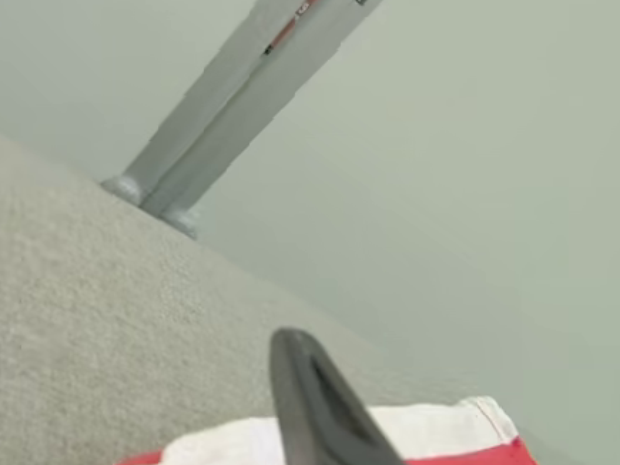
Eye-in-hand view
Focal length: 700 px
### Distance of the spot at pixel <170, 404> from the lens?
Roughly 207 mm from the viewpoint.

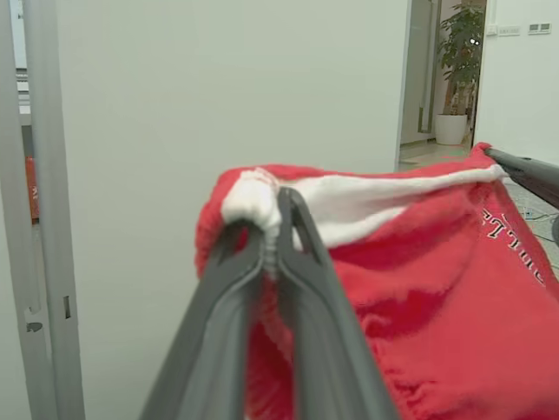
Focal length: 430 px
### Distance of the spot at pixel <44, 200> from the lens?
Roughly 546 mm from the viewpoint.

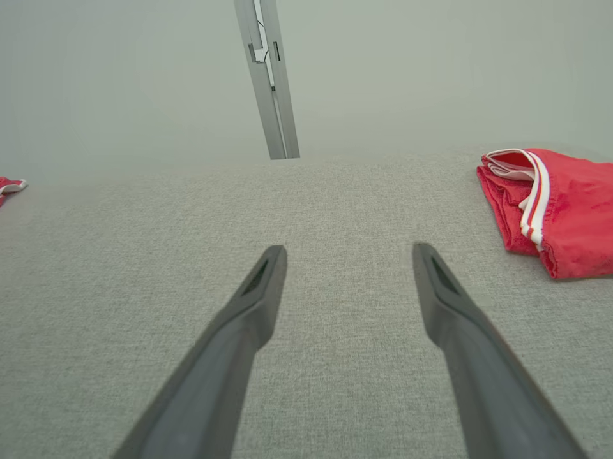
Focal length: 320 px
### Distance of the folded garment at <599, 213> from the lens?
Roughly 234 mm from the viewpoint.

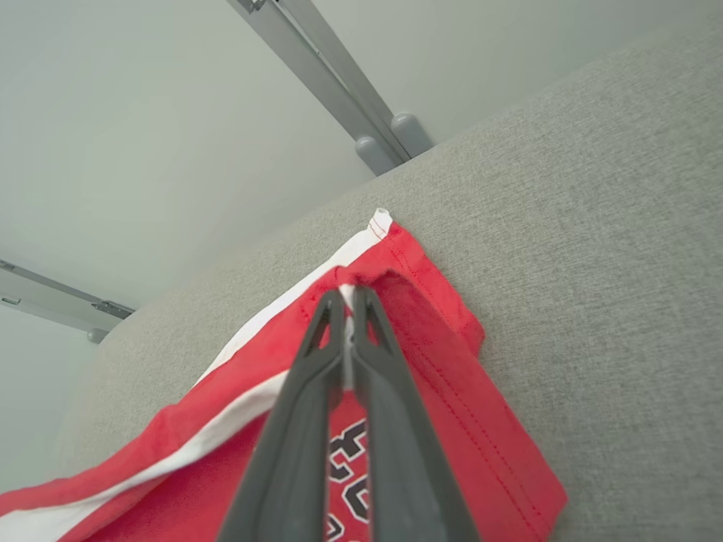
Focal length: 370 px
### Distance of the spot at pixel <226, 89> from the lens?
Roughly 523 mm from the viewpoint.

